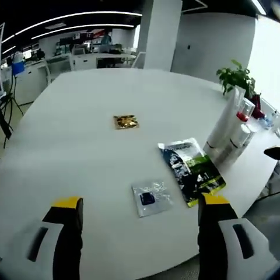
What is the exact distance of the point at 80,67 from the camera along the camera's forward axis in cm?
175.6

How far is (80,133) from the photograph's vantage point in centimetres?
29.0

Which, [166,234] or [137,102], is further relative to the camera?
[137,102]

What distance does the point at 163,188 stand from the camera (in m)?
0.213

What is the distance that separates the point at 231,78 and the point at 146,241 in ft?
3.526

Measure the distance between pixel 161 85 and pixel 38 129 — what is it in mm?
636

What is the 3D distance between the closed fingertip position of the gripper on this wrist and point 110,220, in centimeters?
9.1

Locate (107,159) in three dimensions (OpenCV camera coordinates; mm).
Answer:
(-66, 39, 246)

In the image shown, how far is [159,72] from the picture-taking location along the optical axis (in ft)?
3.153

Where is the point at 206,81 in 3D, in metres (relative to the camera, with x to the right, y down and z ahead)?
(0.765, -0.671, 1.160)

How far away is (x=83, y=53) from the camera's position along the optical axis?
9.134 feet

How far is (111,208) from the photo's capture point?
17.4 cm

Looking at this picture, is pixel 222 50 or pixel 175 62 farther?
pixel 175 62

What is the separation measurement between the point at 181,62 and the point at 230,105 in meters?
3.512

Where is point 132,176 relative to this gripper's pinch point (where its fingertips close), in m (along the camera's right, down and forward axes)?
(-0.008, 0.017, 0.101)

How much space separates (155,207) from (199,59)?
332.0 cm

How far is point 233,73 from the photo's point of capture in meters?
0.643

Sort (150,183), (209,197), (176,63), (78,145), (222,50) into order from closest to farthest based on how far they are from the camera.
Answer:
(209,197)
(150,183)
(78,145)
(222,50)
(176,63)

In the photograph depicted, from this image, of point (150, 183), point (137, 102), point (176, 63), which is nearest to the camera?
point (150, 183)

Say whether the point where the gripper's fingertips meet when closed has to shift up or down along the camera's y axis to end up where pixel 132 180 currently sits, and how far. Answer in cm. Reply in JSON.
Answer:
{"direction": "down", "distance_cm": 2.4}

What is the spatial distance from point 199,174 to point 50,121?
17.17 inches

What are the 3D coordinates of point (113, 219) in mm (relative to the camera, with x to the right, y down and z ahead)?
(-41, 124, 160)

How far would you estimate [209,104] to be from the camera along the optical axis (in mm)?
566

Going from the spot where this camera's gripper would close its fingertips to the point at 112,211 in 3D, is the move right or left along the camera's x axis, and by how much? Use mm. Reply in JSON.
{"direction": "left", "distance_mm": 38}

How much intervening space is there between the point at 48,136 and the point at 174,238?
1.189 feet

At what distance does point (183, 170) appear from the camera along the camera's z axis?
242mm
